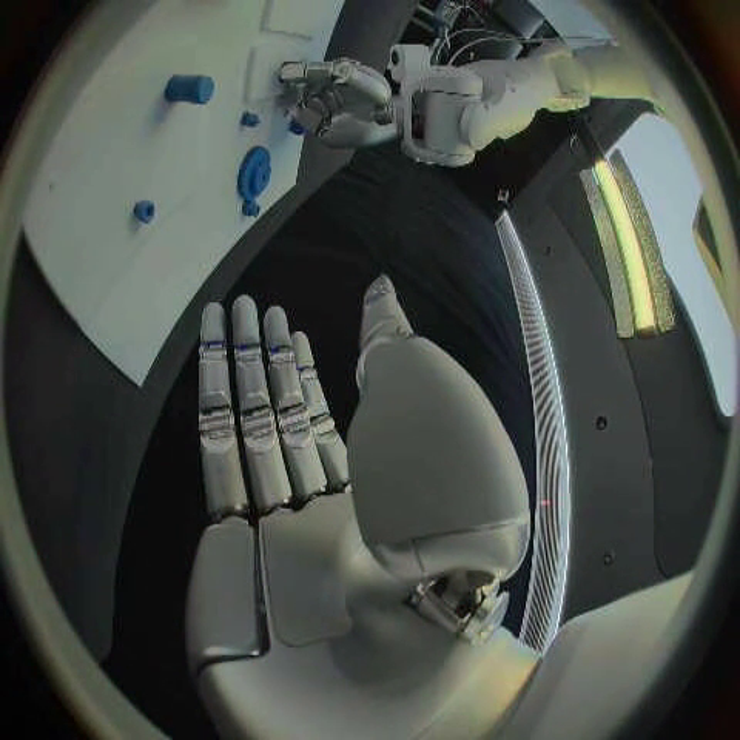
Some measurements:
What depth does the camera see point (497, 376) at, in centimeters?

Close to 120.7 cm.

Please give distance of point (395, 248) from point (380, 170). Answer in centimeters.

Best guess: 75.9 cm.

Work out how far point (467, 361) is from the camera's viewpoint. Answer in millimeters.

It's roughly 1103 mm from the lens.

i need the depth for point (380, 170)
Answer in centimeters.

Its depth is about 136.2 cm.

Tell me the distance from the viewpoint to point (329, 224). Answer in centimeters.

Depth: 95.6 cm.

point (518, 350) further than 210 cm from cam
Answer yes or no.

No.

